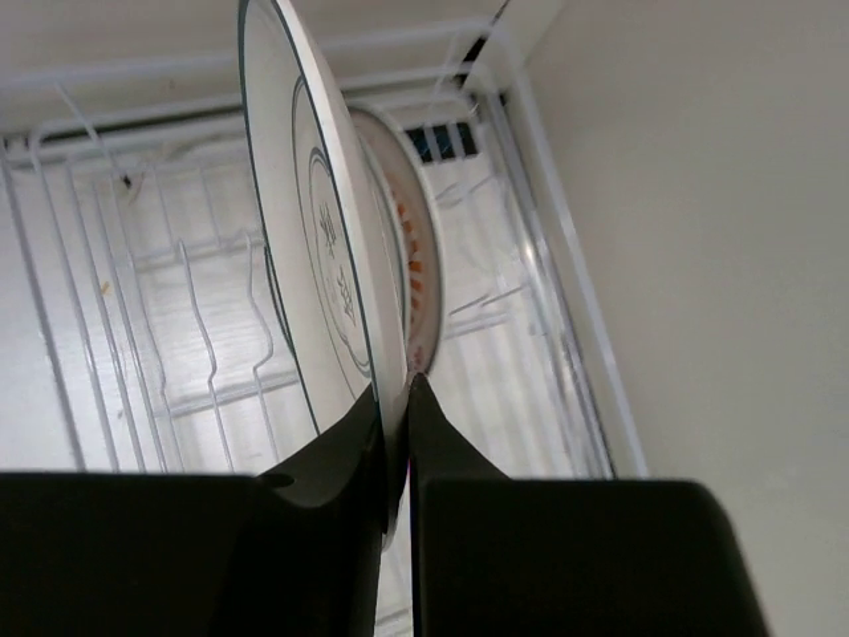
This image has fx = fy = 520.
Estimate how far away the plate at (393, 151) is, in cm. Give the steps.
Actual size ≈ 12.4 cm
Edge pixels: (381, 113), (437, 351)
Size in pixels = √((437 - 381)² + (351 - 113)²) = 244 px
Depth = focal length · actual size / size in pixels = 520 · 12.4 / 244 = 26.4 cm
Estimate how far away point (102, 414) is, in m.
0.36
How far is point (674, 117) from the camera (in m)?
0.32
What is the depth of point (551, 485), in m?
0.03
